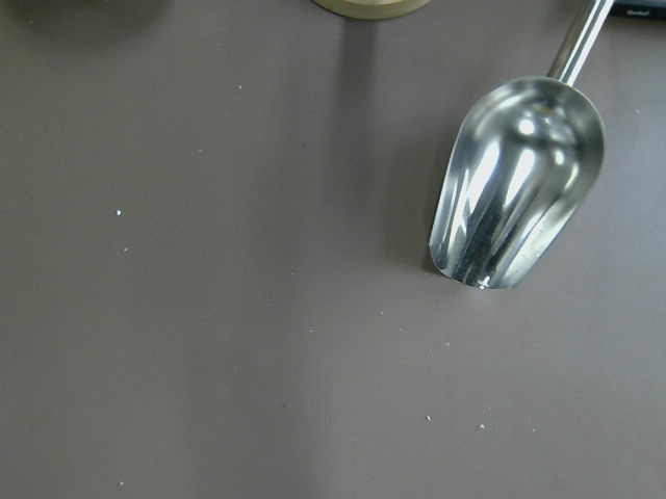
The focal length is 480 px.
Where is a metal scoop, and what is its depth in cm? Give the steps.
Position in the image: (515, 182)
Edge pixels: (466, 114), (602, 166)
Apparent size = sqrt((602 - 466)^2 + (166 - 114)^2) = 146 px
Real size: about 9.8 cm
Distance from the camera = focal length * real size / apparent size = 480 * 9.8 / 146 = 32.2 cm
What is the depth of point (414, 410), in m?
0.35
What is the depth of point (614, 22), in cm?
36.8
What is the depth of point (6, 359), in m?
0.35
